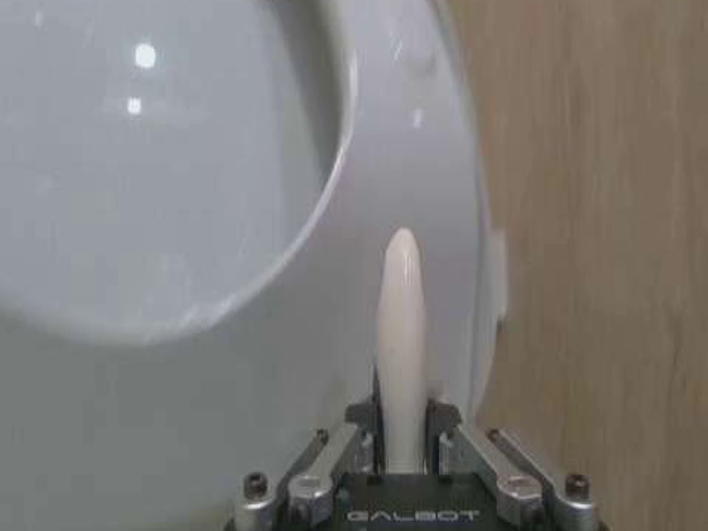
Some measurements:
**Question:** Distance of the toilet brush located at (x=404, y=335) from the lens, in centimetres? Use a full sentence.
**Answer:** Measured from the camera, the toilet brush located at (x=404, y=335) is 17.9 cm away.

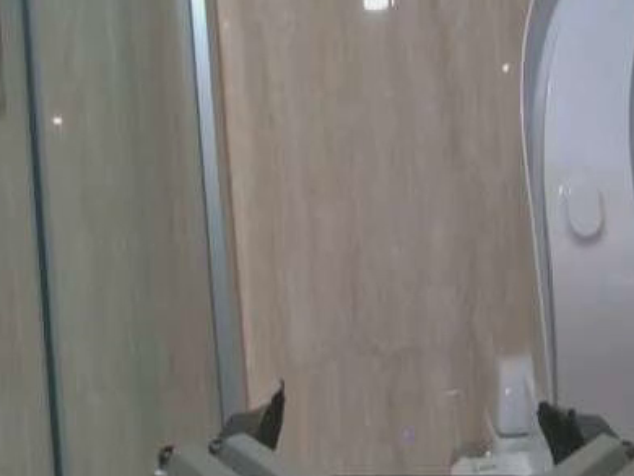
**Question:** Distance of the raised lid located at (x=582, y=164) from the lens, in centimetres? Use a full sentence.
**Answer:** Measured from the camera, the raised lid located at (x=582, y=164) is 44.8 cm away.

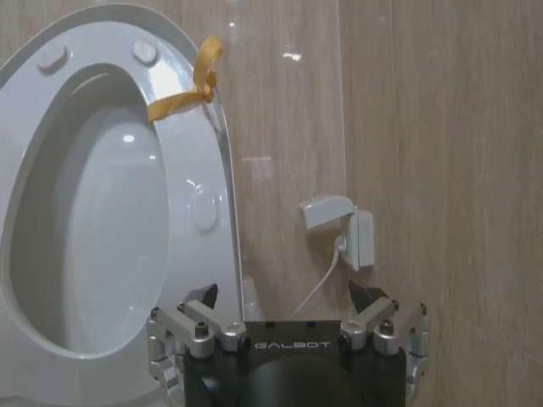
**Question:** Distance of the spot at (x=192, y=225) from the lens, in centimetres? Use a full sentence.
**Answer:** Measured from the camera, the spot at (x=192, y=225) is 33.9 cm away.

